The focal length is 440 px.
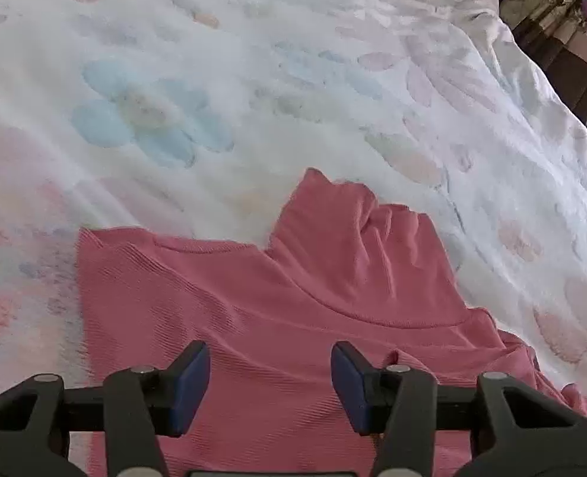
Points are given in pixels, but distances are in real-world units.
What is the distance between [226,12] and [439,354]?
549 mm

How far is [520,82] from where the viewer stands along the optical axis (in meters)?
0.984

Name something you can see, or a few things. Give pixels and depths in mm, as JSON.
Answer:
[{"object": "floral duvet", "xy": [149, 85], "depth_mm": 411}]

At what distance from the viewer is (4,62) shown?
34.9 cm

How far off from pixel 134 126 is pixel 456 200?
0.347 m

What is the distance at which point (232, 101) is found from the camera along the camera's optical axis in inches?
17.58

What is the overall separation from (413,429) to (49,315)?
0.692 ft

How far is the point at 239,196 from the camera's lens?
1.186 ft

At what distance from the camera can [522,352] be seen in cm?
34.0

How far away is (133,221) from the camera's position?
0.973 ft

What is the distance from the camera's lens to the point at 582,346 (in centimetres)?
41.4

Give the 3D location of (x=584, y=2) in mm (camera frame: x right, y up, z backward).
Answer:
(1176, 941, -1308)

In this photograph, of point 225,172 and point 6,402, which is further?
point 225,172

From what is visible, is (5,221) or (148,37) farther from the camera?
(148,37)

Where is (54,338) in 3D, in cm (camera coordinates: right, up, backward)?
(-12.8, -5.4, -21.0)

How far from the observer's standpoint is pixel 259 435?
0.720 ft

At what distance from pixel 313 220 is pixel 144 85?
0.220m

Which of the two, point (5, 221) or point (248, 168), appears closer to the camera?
point (5, 221)
